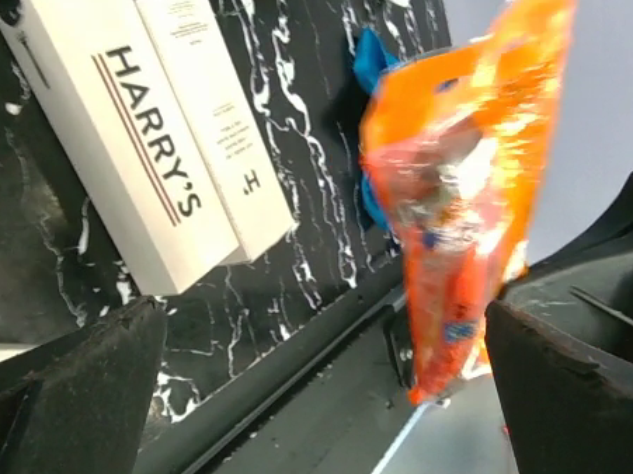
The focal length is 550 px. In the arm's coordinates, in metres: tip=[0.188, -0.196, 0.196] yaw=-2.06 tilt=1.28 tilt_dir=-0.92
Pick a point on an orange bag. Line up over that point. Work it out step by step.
Orange bag: at (459, 121)
Spot straight below the gripper: (2, 319)
Gap right in the image ≈ 0.012 m
Gap up in the image ≈ 0.050 m
Image right, in the arm's axes = (cos(yaw), sin(yaw)) = (cos(-2.06), sin(-2.06)) = (-0.470, -0.883)
Image up, in the arm's axes = (-sin(yaw), cos(yaw)) = (0.883, -0.470)
Move = gap right × image right + gap up × image up = 0.012 × (-0.470, -0.883) + 0.050 × (0.883, -0.470) = (0.039, -0.034) m
New position = tip + move = (0.188, -0.196) + (0.039, -0.034) = (0.227, -0.230) m
Length of the move = √(0.039² + (-0.034)²) = 0.052 m
Lined up before moving (within 0.02 m)? 0.052 ≥ 0.02, so no
